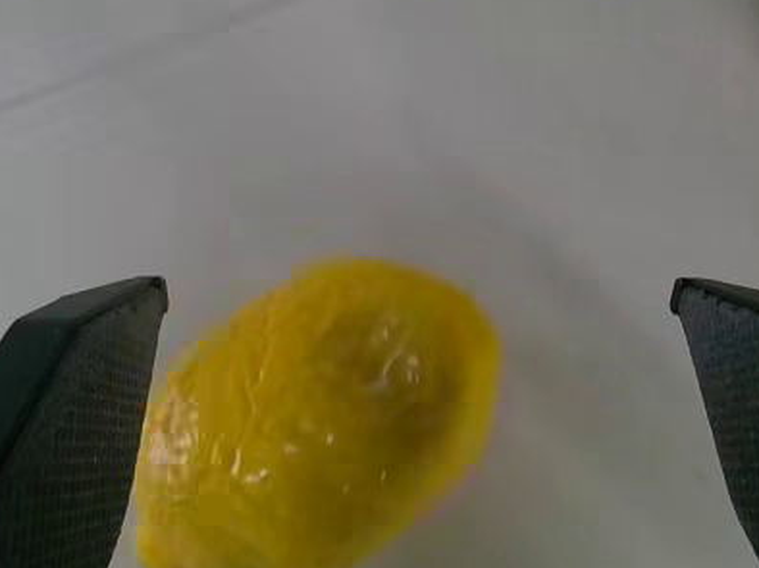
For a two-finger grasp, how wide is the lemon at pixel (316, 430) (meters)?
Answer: about 0.048 m
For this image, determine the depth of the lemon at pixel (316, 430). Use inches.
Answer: about 5.0 in
